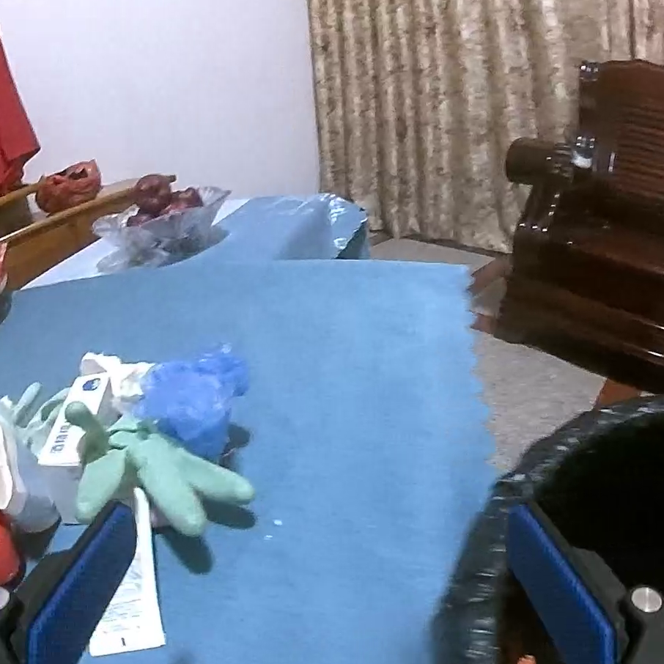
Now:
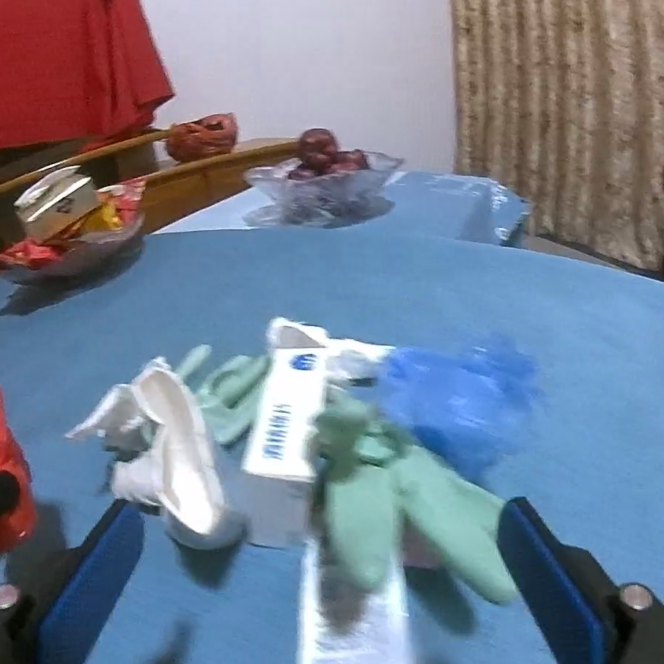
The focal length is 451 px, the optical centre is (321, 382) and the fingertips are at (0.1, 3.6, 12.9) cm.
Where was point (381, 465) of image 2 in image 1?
[122, 448]
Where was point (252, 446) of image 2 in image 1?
[45, 447]
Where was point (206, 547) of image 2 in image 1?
[31, 530]
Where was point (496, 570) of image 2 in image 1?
[187, 511]
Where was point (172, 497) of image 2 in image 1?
out of view
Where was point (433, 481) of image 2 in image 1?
[160, 456]
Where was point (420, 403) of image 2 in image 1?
[164, 402]
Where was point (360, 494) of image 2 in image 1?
[99, 468]
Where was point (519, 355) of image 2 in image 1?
[232, 355]
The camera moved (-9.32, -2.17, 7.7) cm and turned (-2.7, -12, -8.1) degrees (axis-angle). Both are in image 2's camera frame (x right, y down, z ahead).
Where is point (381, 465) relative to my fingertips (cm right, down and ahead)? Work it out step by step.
Match in image 1: (122, 448)
Lens distortion: too large to triangulate
Depth ≈ 19.2 cm
Right of the camera = (x − centre x) × depth ÷ focal length = (381 − 321) × 19.2 ÷ 451 = 2.6 cm
Down from the camera = (y − centre y) × depth ÷ focal length = (465 − 382) × 19.2 ÷ 451 = 3.5 cm
Offset = (right, down, depth) − fingertips = (2.6, 3.5, 19.2) − (0.1, 3.6, 12.9) = (2.5, -0.1, 6.3) cm
Would closing now pinch that exact spot? no
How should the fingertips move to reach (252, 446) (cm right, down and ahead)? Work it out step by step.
Match in image 1: (45, 447)
Lens distortion: too large to triangulate
Depth ≈ 20.3 cm
Right of the camera = (x − centre x) × depth ÷ focal length = (252 − 321) × 20.3 ÷ 451 = -3.1 cm
Down from the camera = (y − centre y) × depth ÷ focal length = (446 − 382) × 20.3 ÷ 451 = 2.9 cm
Offset = (right, down, depth) − fingertips = (-3.1, 2.9, 20.3) − (0.1, 3.6, 12.9) = (-3.2, -0.7, 7.4) cm
Would closing now pinch that exact spot? no
